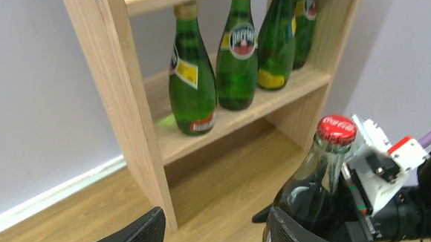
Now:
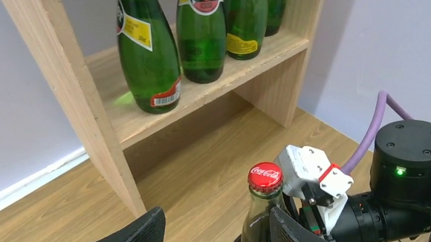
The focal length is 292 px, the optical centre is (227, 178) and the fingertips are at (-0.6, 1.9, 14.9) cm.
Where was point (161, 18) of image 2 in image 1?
[206, 60]
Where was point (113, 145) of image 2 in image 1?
[157, 161]
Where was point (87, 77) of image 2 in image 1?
[146, 108]
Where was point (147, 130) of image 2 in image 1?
[185, 149]
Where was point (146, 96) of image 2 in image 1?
[187, 121]
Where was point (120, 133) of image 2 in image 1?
[163, 151]
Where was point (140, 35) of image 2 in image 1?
[188, 75]
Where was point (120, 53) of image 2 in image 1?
[169, 87]
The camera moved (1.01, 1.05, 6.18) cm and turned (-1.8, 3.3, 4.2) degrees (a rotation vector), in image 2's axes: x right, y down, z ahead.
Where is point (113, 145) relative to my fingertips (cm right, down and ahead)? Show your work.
In image 1: (157, 161)
Lens distortion: small
Corrected for the turn = (157, 161) rotated by (1.8, -3.3, -4.2) degrees = (137, 157)
Shift in x = 137 − 113 = 24 px
Pixels from centre = 137 − 227 = -90 px
Depth = (focal length × move right − pixels from centre × move ahead) / shift = (292 × 1.01 − (-90) × 6.18) / 24 = (294.92 − (-556.2)) / 24 = 851.12 / 24 = 35.5 cm
Right of the camera = (x − centre x) × depth / focal length = (113 − 227) × 35.5 / 292 = -13.9 cm
Down from the camera = (y − centre y) × depth / focal length = (145 − 178) × 35.5 / 292 = -4.0 cm
Offset = (right, down, depth) − fingertips = (-13.9, -4.0, 35.5) − (-0.6, 1.9, 14.9) = (-13.3, -5.9, 20.6) cm
Between the fingers? no
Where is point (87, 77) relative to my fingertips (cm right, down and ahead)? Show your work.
In image 1: (146, 108)
Lens distortion: small
Corrected for the turn = (146, 108) rotated by (1.8, -3.3, -4.2) degrees = (121, 104)
Shift in x = 121 − 87 = 34 px
Pixels from centre = 121 − 227 = -106 px
Depth = (focal length × move right − pixels from centre × move ahead) / shift = (292 × 1.01 − (-106) × 6.18) / 34 = (294.92 − (-655.08)) / 34 = 950 / 34 = 27.9 cm
Right of the camera ≈ -13.6 cm
Down from the camera ≈ -9.7 cm
Offset = (right, down, depth) − fingertips = (-13.6, -9.7, 27.9) − (-0.6, 1.9, 14.9) = (-13.0, -11.6, 13.0) cm
Between the fingers? no
